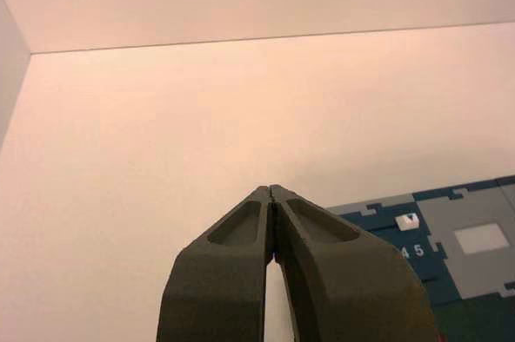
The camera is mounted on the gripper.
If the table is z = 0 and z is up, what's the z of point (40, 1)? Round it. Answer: About 0.09m
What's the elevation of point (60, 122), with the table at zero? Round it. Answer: About 0.00m
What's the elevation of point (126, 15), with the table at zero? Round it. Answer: About 0.06m
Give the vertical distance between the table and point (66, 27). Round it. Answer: About 0.05m
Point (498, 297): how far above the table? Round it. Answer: About 0.09m
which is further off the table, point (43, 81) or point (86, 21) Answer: Point (86, 21)
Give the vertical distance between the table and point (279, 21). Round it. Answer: About 0.03m
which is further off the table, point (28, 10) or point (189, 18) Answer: Point (28, 10)
